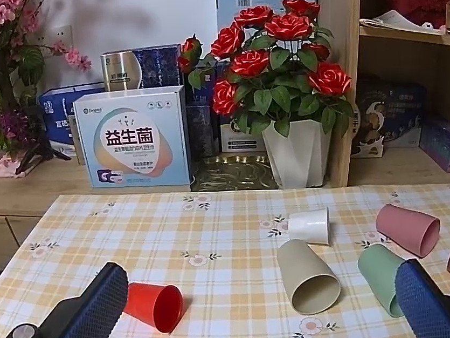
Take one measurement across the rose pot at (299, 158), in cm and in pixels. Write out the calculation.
True size ≈ 13.0 cm
Opposite edges: (269, 157), (328, 151)
Size in pixels = √((328 - 269)² + (157 - 151)²) = 59 px
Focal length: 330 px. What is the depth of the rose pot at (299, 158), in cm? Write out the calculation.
Depth = focal length · true size / size in pixels = 330 · 13.0 / 59 = 72.7 cm
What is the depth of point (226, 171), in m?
0.86
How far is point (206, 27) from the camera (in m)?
0.90
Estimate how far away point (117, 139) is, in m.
0.74
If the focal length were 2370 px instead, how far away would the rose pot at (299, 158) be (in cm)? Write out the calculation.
Depth = focal length · true size / size in pixels = 2370 · 13.0 / 59 = 522.2 cm
